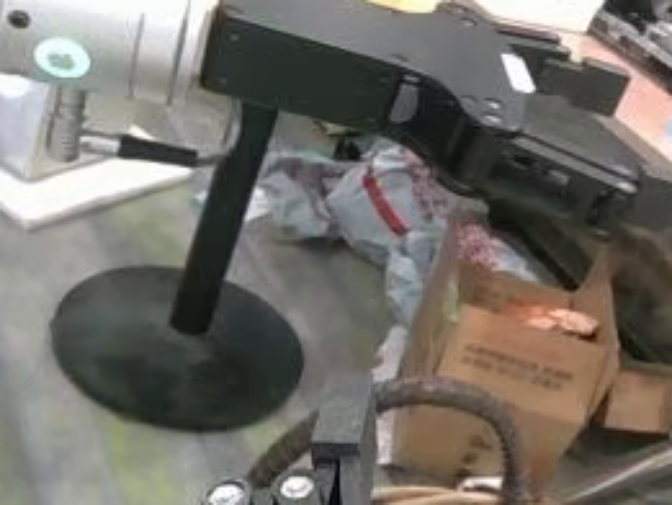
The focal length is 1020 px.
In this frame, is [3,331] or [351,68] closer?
[351,68]

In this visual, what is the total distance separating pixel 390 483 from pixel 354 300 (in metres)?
0.529

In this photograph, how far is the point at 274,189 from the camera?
7.736 feet

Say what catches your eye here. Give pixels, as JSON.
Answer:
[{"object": "handle", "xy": [516, 465]}]

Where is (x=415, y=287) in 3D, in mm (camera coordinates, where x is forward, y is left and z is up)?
(2116, -168, -70)

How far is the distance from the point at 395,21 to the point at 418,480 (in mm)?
1546

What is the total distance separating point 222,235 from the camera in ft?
5.792

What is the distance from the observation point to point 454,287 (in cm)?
171.9

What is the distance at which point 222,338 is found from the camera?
6.322 ft

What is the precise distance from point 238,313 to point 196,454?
14.11 inches

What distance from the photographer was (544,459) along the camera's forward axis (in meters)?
1.743

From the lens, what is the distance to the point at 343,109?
307 millimetres

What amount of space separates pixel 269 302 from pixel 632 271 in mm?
895

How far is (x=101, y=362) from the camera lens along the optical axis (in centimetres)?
179.4

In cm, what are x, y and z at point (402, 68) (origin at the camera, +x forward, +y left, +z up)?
(29.8, -2.0, 5.4)

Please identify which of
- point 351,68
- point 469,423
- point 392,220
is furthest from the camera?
point 392,220

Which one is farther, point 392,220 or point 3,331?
point 392,220

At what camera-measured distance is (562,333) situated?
166.5 centimetres
